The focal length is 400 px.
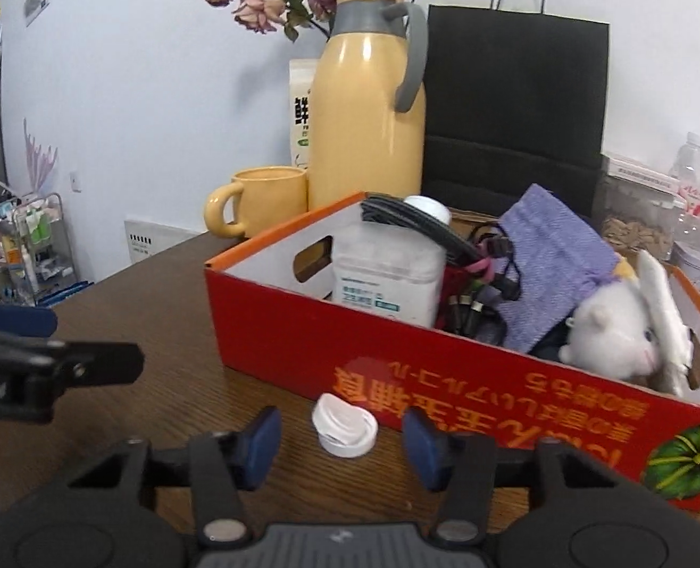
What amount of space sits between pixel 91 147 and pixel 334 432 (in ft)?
4.65

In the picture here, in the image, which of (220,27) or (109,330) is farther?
(220,27)

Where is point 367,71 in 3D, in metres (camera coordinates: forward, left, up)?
(0.385, -0.020, 0.231)

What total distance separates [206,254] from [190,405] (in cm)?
25.5

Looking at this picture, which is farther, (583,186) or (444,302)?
(583,186)

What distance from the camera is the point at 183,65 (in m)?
0.81

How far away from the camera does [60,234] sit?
1.39 meters

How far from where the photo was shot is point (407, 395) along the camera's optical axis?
0.611 ft

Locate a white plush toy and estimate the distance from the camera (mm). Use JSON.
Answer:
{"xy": [613, 331], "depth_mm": 178}

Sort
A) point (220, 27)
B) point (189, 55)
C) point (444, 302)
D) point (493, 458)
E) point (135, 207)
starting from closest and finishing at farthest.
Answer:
point (493, 458), point (444, 302), point (220, 27), point (189, 55), point (135, 207)

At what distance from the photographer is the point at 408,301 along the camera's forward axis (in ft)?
0.75

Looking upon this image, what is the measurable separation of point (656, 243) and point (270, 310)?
0.47 m

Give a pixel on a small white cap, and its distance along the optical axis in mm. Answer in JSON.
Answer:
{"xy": [344, 425], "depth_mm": 183}

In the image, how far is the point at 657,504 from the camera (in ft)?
0.16

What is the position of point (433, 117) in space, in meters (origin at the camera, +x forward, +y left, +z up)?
(0.510, -0.115, 0.235)

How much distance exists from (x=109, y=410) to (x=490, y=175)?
501 millimetres

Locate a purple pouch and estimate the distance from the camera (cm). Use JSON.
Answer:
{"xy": [555, 268], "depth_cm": 23.6}

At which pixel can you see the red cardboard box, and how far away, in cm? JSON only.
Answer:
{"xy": [395, 363], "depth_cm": 18.1}

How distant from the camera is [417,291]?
224 mm

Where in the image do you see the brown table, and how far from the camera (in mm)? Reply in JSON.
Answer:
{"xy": [172, 363], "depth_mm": 250}

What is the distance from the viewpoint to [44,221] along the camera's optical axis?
1.24 metres

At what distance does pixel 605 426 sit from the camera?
14.2 cm

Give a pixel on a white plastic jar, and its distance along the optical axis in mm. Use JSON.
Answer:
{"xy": [387, 278], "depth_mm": 228}
